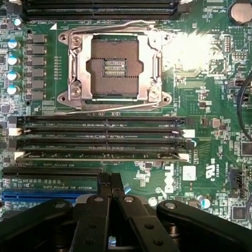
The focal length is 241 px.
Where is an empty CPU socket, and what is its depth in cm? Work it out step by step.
Position in the image: (113, 67)
Edge pixels: (69, 67), (161, 66)
Size in pixels = √((161 - 69)² + (67 - 66)²) = 92 px
True size ≈ 8.1 cm
Distance from the camera = focal length · true size / size in pixels = 241 · 8.1 / 92 = 21.2 cm
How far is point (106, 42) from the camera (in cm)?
21.6
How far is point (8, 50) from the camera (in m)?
0.221
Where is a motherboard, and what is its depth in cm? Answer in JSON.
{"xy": [214, 120], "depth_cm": 21.3}
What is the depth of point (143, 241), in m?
0.074
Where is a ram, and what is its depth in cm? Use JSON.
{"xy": [100, 156], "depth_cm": 21.5}
